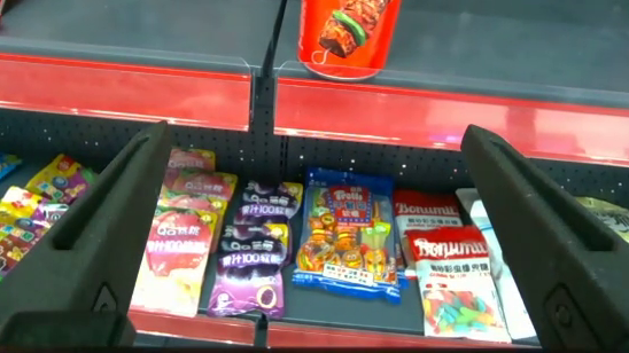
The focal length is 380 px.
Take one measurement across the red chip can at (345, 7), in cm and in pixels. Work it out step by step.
True span ≈ 6.0 cm
Edge pixels: (302, 4), (397, 11)
Span in the image = √((397 - 302)² + (11 - 4)²) = 95 px
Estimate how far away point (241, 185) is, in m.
0.699
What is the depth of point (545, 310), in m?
0.087
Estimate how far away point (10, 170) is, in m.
0.712
